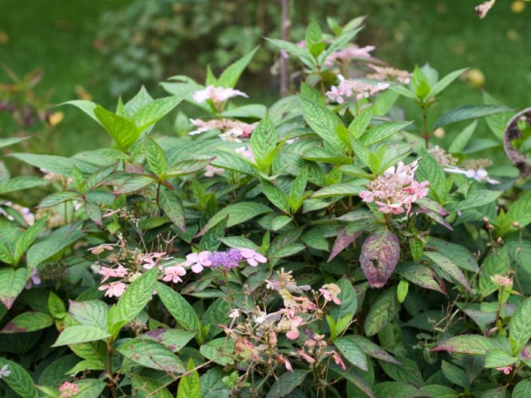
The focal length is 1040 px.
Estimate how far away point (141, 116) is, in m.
1.318
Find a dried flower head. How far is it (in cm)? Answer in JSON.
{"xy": [395, 189], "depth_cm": 115.6}
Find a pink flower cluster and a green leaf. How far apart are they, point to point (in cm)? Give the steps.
Pink flower cluster: pixel (223, 259), depth: about 115.7 cm
Green leaf: pixel (54, 163), depth: about 135.6 cm
Gap in the image plane: about 25.4 cm
Depth gap = 135.6 - 115.7 = 19.9 cm
Total distance = sqrt(gap in the image plane^2 + depth gap^2) = sqrt(25.4^2 + 19.9^2) = 32.3 cm
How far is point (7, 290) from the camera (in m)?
1.250
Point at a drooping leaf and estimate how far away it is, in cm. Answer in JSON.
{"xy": [151, 355], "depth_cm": 113.0}
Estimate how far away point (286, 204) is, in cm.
124.4
